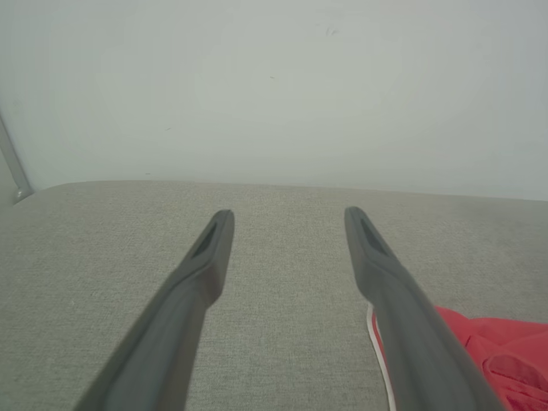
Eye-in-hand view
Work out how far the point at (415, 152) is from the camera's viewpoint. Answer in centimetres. 63.3 cm
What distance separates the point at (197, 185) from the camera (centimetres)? 49.1 cm
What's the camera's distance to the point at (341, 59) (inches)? 21.0 in
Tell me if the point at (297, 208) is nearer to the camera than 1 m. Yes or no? yes
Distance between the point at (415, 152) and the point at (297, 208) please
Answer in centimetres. 38.9 cm
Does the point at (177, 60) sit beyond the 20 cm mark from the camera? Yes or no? yes
